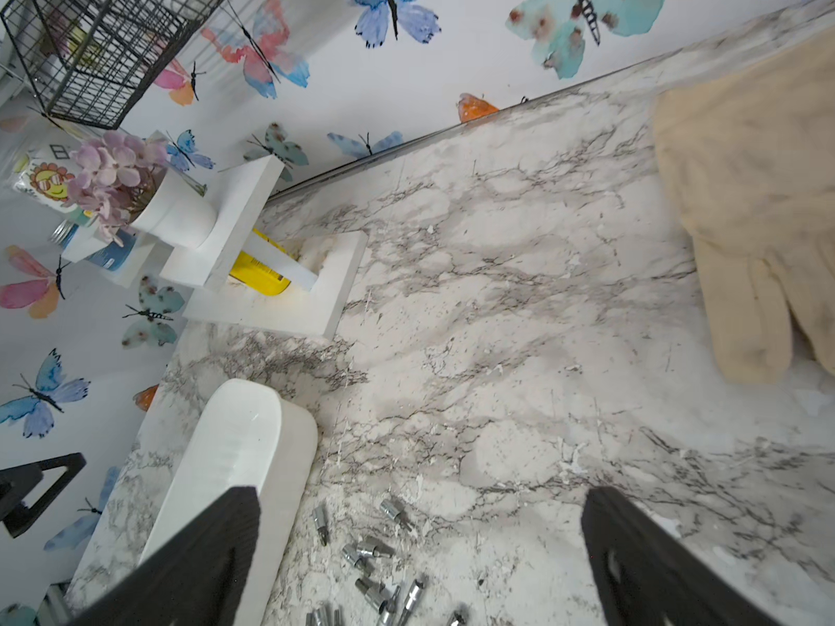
To center the gripper on the glove at (782,144), go left or right?
right
Measured only along the gripper's pointing direction, how far away from the fingertips is the glove at (782,144)?
20.8 centimeters
